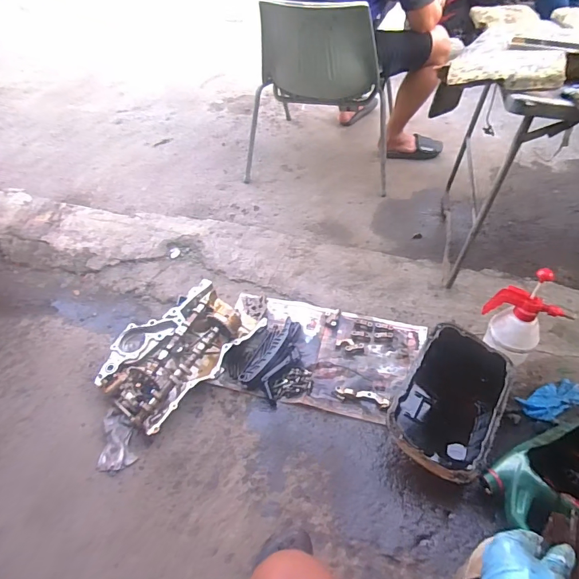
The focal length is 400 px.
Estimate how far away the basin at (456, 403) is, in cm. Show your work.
Edge pixels: (486, 344), (420, 466)
Physical size ≈ 31.9 cm
Size in pixels = √((486 - 420)² + (466 - 344)²) = 139 px
Depth = focal length × physical size / size in pixels = 400 × 31.9 / 139 = 91.8 cm
